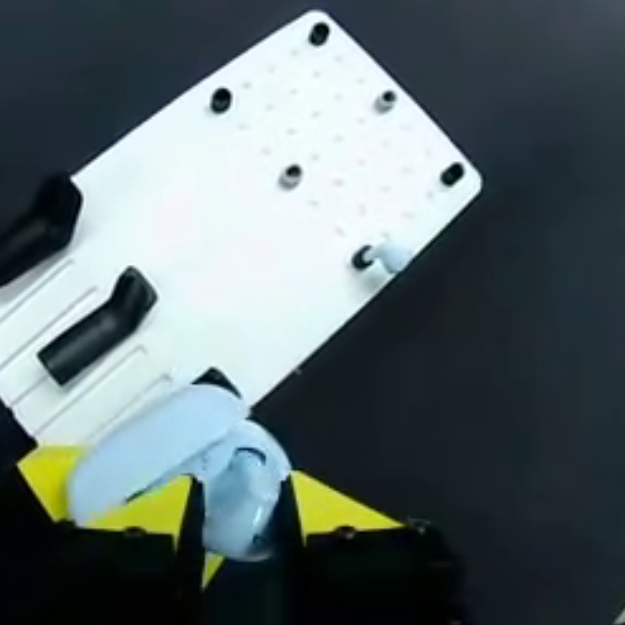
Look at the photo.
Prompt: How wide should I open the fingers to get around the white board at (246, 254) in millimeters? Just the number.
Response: 159

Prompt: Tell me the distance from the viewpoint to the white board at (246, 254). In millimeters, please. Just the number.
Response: 287

